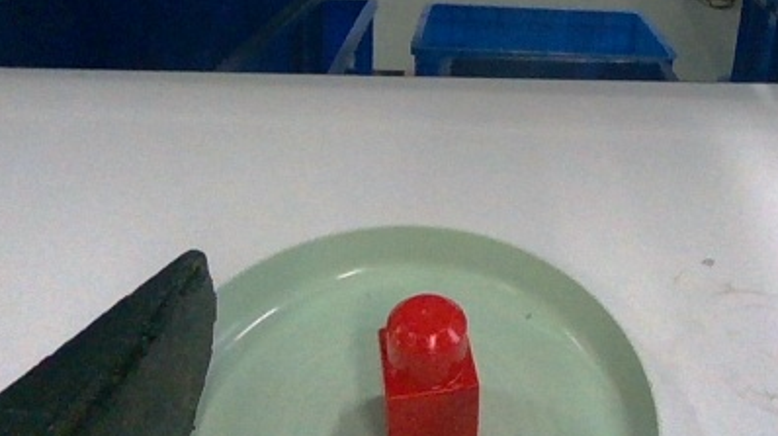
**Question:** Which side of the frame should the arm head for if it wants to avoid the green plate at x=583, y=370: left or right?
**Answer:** left

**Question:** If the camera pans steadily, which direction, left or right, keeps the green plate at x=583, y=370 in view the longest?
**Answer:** right

